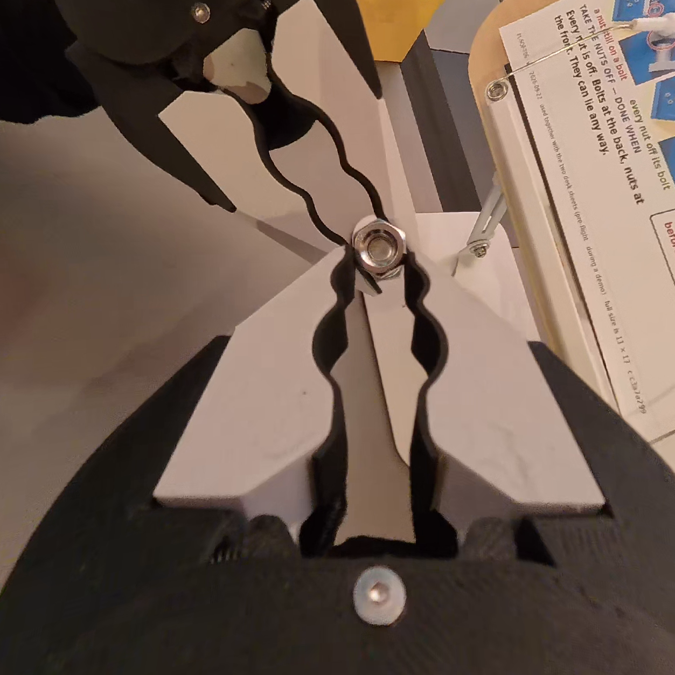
For this image, determine the depth of the nut at [378, 248]. A rough figure will do.
Answer:
14 cm
Which lies at a shorter distance from the camera: point [136, 113] or point [458, 169]?
Answer:
point [136, 113]
how far away is point [668, 270] from the camera in this shot
A rough figure will do.
Answer:
19 cm
Would you say point [131, 527] sits under 10 cm away from the camera?
Answer:
yes
Compute the depth of point [53, 89] in camera coordinates. A rough figure will do.
Answer:
23 cm
For this image, determine the depth of point [317, 173]. A rough figure will do.
Answer:
39 cm
